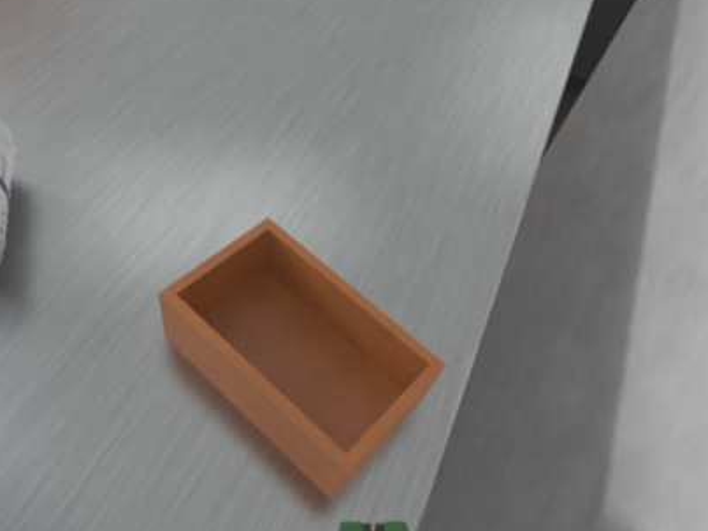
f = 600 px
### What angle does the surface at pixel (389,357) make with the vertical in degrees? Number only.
0

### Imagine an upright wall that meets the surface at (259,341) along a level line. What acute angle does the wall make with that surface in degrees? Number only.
90

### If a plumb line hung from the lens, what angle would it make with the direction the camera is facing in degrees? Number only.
38

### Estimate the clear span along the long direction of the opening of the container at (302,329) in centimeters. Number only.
14.1

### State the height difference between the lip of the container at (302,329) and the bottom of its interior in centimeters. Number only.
4.7

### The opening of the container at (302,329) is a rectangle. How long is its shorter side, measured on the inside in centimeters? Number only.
7.9

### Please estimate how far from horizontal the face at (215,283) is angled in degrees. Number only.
90

